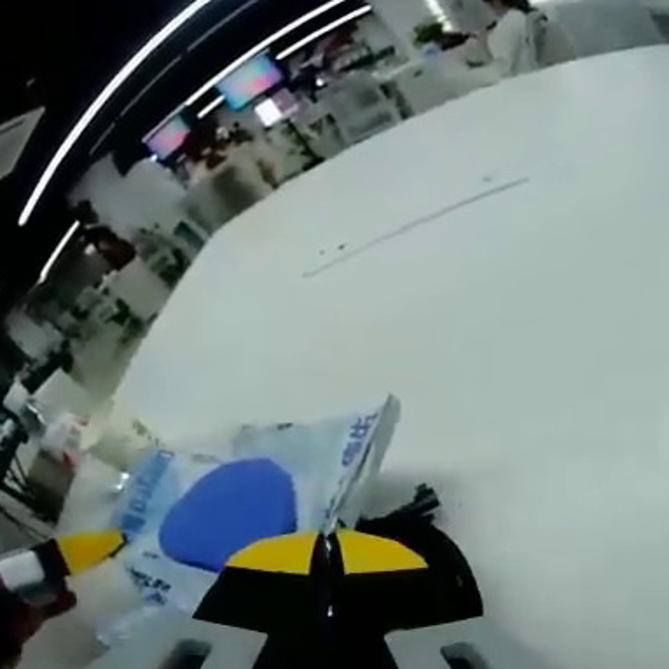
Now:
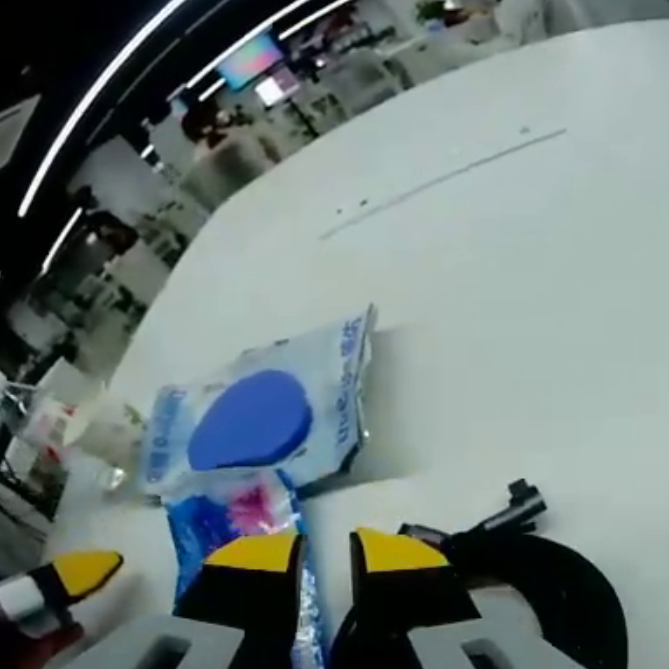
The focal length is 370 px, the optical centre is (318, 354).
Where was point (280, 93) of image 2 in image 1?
[279, 114]
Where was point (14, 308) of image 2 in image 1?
[11, 315]
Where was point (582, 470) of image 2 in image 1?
[482, 480]
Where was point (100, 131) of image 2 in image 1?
[101, 144]
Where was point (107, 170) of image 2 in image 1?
[107, 184]
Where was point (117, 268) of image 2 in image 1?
[115, 281]
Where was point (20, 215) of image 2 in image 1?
[20, 224]
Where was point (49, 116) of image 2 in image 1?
[52, 128]
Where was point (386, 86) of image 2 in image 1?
[383, 109]
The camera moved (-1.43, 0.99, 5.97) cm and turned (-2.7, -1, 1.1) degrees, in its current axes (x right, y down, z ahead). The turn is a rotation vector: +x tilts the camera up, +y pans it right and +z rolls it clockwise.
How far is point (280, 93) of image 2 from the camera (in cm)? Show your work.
Same point in image 1: (279, 114)
Lens distortion: too large to triangulate
Depth by eye: about 264.7 cm
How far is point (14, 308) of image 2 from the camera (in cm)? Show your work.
Same point in image 1: (11, 315)
Lens distortion: too large to triangulate
Depth by eye: about 389.2 cm
